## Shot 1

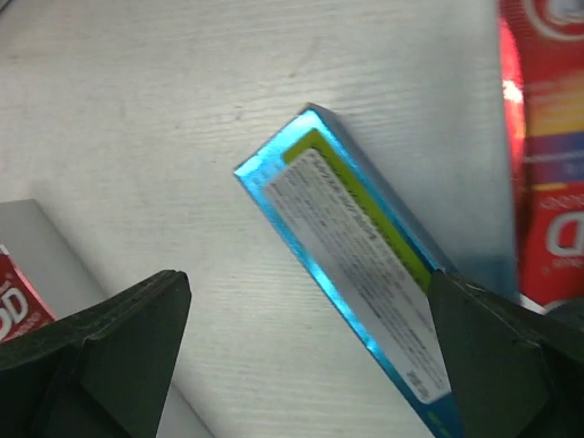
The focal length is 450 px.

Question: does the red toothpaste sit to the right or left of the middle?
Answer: right

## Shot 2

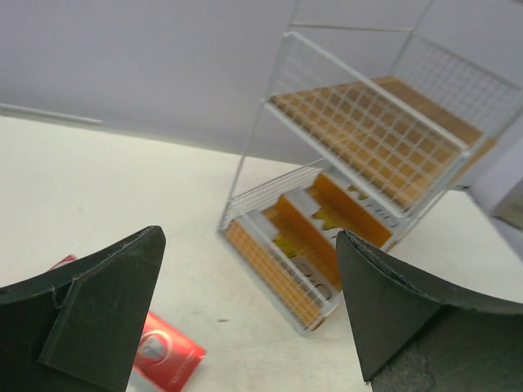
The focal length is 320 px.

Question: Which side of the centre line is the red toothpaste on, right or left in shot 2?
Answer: left

